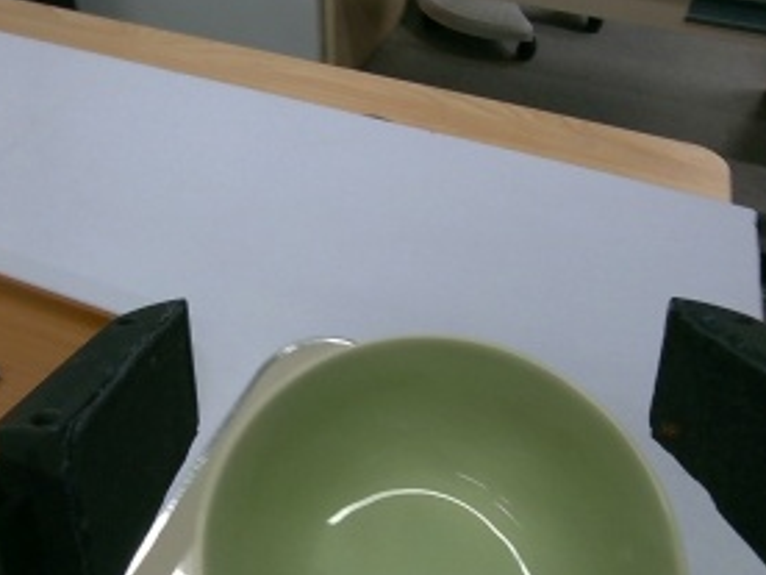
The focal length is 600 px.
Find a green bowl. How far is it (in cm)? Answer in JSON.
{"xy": [434, 495], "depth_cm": 20.9}
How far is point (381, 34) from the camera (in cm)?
181.3
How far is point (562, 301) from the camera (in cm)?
29.6
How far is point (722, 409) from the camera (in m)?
0.081
